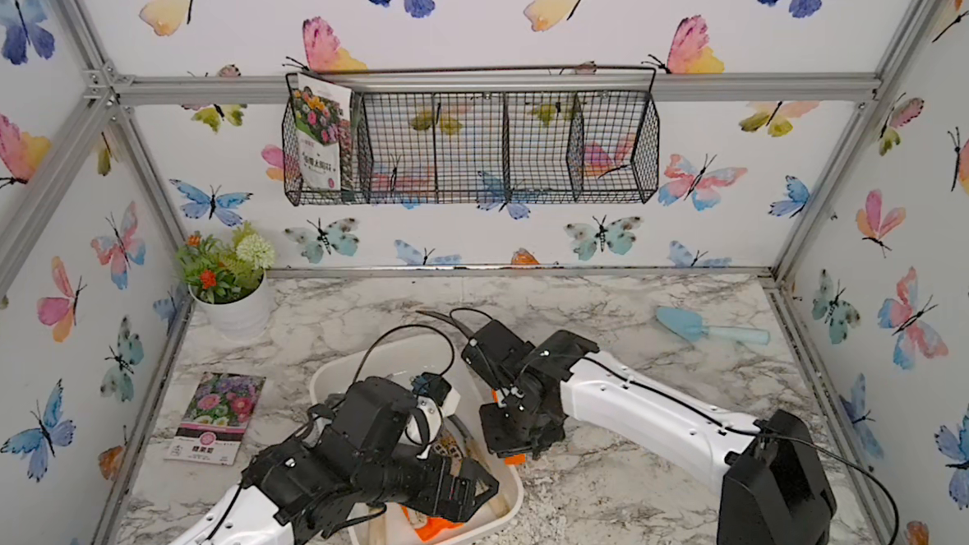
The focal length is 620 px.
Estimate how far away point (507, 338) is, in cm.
71.5
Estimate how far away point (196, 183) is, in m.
1.114
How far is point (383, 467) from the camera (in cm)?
62.1
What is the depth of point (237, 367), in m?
1.091
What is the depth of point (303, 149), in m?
0.951
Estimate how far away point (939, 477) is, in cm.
85.3
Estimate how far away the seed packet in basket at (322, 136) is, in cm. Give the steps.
True size ≈ 15.9 cm
Edge pixels: (322, 80), (322, 191)
Size in pixels = 191 − 80 = 111 px
Depth = focal length × true size ÷ size in pixels = 620 × 15.9 ÷ 111 = 88.8 cm
